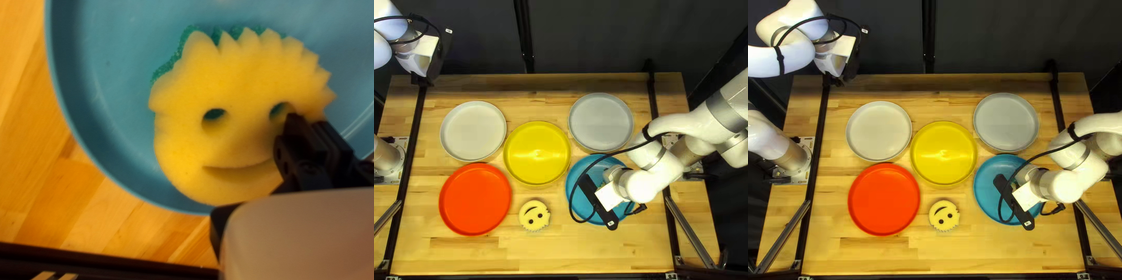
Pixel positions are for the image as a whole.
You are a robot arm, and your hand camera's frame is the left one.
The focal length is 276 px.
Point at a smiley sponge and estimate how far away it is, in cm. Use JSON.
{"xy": [238, 85], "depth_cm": 13.2}
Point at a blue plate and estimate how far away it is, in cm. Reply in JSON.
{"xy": [107, 77], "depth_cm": 15.3}
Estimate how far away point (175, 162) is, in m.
0.147
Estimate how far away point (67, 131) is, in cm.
17.0
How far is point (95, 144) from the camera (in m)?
0.159
